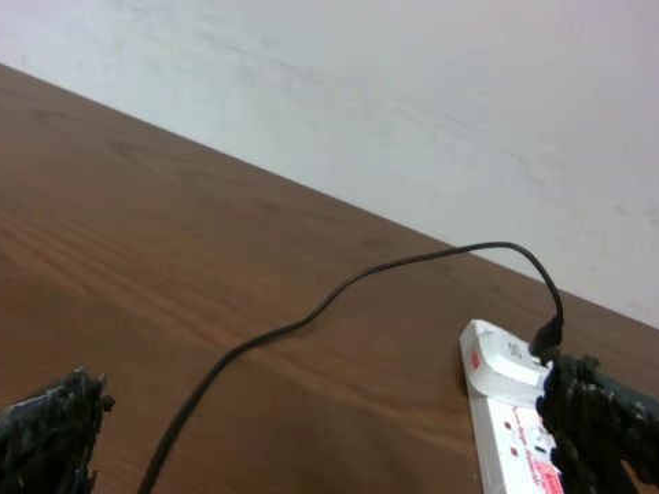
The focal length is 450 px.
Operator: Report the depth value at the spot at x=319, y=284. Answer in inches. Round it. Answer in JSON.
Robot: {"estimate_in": 17}
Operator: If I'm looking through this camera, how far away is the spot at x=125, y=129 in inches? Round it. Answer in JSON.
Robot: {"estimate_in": 23}
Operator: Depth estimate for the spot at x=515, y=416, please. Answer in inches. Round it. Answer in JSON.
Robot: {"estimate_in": 13}
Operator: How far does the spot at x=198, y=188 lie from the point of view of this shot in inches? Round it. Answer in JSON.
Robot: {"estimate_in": 20}
